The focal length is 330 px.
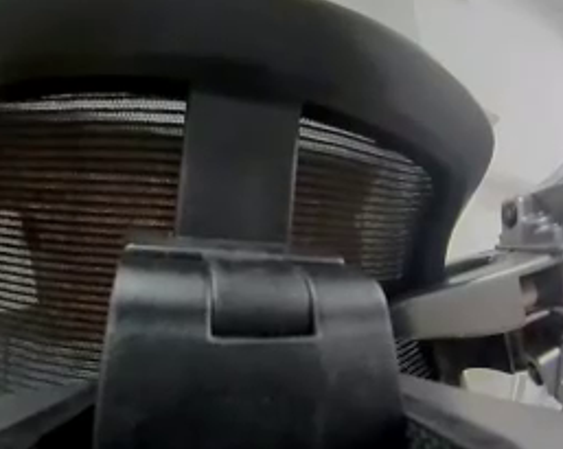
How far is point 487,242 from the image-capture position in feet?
4.353

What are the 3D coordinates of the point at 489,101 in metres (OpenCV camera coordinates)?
(0.731, -0.414, 1.051)

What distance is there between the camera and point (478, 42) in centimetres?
107.7

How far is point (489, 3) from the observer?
4.665 feet

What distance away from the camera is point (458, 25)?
103.8 cm

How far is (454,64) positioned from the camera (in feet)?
3.255

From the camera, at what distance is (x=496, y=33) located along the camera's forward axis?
1445 mm

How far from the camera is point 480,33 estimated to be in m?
1.095

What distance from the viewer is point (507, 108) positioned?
1435 mm

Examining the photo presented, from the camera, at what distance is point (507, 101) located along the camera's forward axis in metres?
1.436
